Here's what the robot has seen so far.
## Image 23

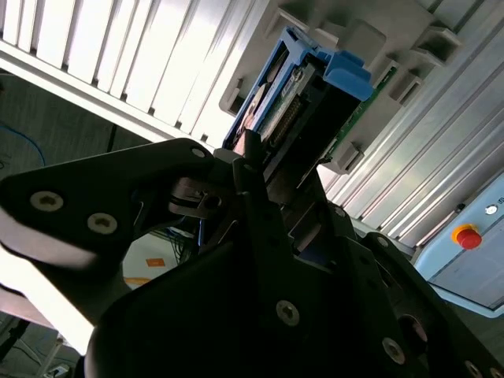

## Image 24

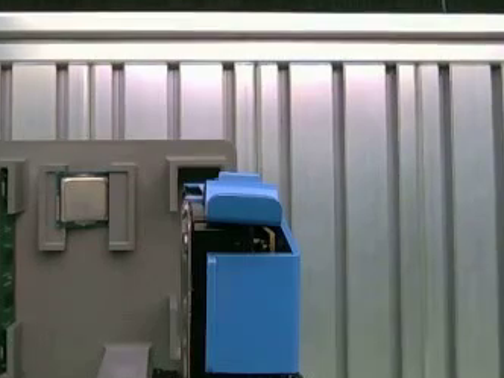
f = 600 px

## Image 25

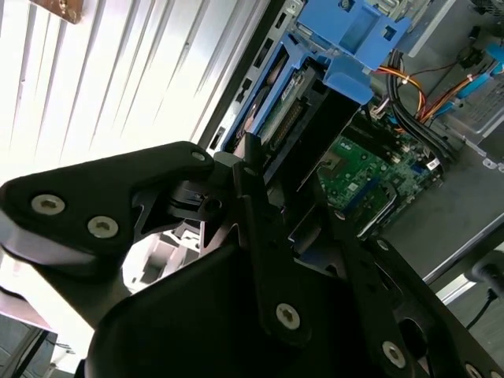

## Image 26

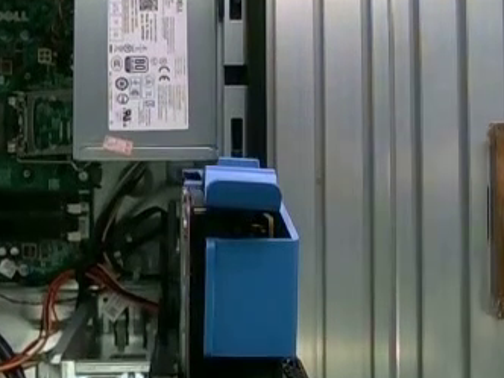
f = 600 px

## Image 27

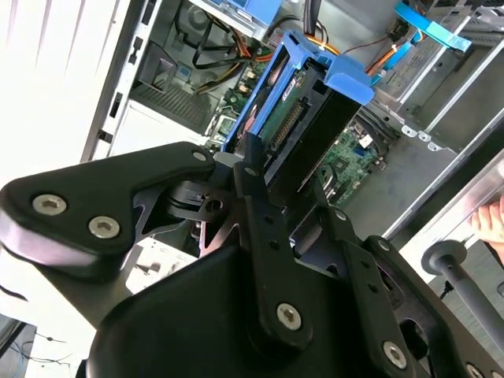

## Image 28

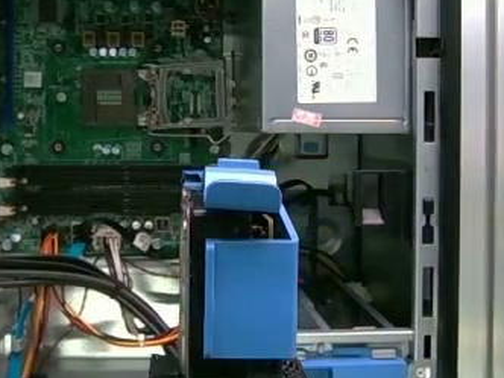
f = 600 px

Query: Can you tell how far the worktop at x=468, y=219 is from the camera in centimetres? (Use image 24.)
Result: 45.6
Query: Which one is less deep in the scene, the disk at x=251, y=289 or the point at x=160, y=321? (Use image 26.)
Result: disk at x=251, y=289
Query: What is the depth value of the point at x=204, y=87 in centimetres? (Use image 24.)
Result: 42.6
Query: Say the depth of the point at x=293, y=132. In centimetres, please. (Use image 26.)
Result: 48.7
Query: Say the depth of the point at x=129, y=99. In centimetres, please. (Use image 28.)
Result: 44.1
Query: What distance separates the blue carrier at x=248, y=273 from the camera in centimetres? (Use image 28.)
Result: 13.1
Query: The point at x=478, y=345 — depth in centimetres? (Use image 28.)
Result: 52.0
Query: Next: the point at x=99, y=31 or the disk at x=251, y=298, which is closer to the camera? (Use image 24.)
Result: disk at x=251, y=298
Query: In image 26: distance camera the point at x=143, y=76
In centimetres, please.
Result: 31.3
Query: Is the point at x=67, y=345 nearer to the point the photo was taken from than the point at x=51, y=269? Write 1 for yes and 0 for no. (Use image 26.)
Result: 1
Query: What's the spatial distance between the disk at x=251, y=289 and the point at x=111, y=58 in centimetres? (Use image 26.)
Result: 21.3
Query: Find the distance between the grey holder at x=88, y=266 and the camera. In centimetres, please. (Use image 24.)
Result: 41.0
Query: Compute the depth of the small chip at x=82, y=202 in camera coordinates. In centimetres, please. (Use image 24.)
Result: 40.0
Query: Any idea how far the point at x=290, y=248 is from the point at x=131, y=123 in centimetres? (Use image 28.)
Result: 33.1
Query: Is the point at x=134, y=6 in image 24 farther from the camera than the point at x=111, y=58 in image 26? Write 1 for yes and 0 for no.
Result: 1
